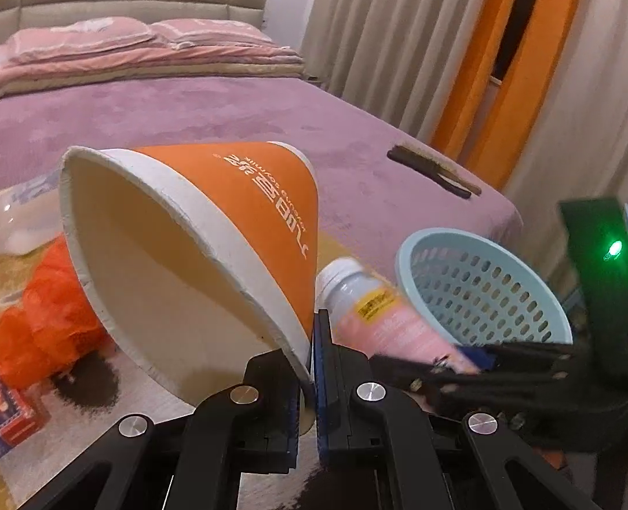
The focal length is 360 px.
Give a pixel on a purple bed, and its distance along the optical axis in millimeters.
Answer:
[171,106], 1069 millimeters

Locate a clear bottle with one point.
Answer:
[2, 228]

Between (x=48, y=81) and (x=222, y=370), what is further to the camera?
(x=48, y=81)

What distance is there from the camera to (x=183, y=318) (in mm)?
131

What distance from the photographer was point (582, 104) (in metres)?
1.248

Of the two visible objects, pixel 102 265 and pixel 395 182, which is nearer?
pixel 102 265

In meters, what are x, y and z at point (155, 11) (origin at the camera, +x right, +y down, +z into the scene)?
(-0.887, -1.347, 1.505)

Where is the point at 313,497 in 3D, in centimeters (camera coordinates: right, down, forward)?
(0.0, 14.1, 17.2)

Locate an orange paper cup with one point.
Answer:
(205, 250)

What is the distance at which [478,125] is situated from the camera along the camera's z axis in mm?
1765

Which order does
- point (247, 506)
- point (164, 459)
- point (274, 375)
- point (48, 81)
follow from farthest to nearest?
1. point (48, 81)
2. point (247, 506)
3. point (274, 375)
4. point (164, 459)

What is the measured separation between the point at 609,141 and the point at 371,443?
1.902m

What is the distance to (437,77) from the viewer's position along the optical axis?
177.9 cm

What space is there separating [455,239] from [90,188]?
48.8 centimetres

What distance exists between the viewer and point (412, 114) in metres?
1.954

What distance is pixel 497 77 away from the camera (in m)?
1.594

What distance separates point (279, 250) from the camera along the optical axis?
94mm

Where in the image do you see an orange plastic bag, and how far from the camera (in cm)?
(37, 321), 15.4 cm

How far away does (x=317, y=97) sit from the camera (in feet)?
5.154

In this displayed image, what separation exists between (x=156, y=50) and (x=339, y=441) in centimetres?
166.3

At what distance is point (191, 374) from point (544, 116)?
1930mm
